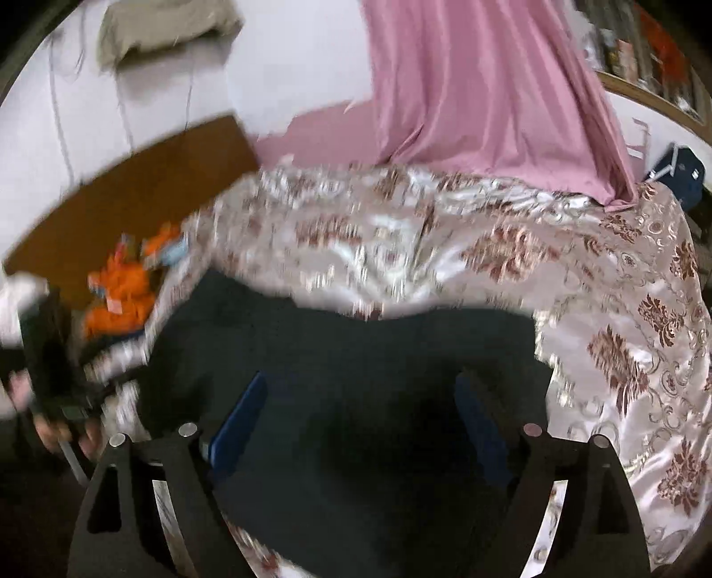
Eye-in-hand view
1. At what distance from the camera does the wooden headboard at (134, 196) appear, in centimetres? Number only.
82.0
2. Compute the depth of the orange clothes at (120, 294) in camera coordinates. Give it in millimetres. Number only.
594
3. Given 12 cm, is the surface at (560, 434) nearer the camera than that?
No.
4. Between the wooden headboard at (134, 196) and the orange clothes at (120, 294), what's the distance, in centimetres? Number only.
54.3
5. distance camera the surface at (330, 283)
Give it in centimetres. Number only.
52.8
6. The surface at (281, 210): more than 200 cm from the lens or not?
No.
